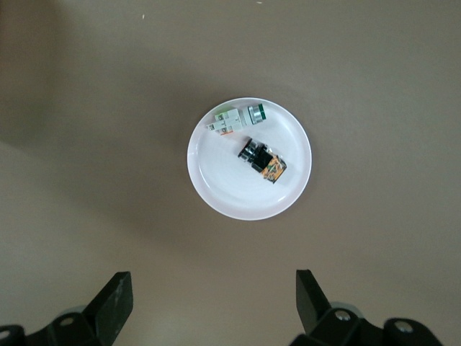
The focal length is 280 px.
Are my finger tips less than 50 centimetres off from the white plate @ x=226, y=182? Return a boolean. true
